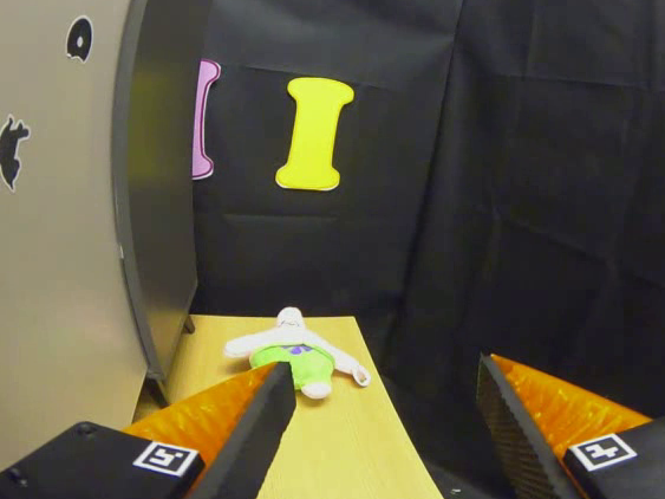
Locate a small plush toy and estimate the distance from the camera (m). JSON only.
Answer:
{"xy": [295, 351], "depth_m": 0.626}

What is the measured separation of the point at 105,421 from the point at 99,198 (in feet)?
0.865

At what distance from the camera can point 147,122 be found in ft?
1.282

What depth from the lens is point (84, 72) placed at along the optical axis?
24.4 cm

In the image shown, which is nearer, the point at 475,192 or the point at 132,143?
the point at 132,143

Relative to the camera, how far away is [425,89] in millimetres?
919

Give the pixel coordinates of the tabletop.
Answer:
(331, 494)

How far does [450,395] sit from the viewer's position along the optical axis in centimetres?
108.8

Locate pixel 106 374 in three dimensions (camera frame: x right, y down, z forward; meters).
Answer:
(-0.245, 0.161, 0.338)

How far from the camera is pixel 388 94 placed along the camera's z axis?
0.901m

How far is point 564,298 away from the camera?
2.340ft

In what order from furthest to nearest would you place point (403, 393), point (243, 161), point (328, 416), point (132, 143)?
point (403, 393), point (243, 161), point (328, 416), point (132, 143)

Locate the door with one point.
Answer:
[13,233]

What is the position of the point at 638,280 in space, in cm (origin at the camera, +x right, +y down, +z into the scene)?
(57.5, 9.6, 55.2)

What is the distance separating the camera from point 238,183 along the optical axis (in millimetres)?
910

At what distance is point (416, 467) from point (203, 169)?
2.717ft

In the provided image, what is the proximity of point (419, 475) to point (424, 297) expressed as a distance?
28.39 inches

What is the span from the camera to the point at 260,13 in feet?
2.403

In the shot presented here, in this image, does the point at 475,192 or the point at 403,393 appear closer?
the point at 475,192

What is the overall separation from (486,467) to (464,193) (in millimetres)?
997
